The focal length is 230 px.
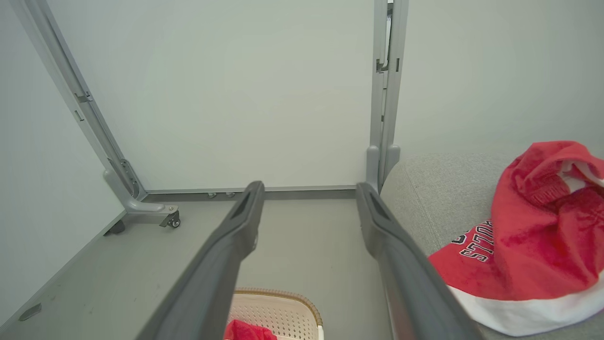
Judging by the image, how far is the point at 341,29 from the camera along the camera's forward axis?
2.022ft

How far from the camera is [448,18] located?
0.57 meters

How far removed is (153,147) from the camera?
874 mm

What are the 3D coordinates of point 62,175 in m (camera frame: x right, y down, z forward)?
(-0.723, 0.023, 0.667)

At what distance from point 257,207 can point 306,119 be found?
0.68m

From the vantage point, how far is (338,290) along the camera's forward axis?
60.2 cm

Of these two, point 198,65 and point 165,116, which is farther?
point 165,116

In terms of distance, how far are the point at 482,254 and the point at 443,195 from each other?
4.79 inches

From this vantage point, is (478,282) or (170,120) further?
(170,120)

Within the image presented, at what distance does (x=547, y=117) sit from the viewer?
66.0 cm

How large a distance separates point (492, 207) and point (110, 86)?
106.5 cm

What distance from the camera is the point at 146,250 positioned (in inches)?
31.57

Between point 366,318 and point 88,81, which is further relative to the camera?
point 88,81

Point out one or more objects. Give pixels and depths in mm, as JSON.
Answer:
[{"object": "lettered garment", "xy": [528, 241], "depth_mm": 236}]

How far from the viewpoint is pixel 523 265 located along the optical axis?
0.21 metres

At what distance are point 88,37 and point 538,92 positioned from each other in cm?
135.3

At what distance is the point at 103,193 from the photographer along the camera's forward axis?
0.80 m

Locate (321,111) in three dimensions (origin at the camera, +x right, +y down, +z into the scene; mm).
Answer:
(62, -181, 736)
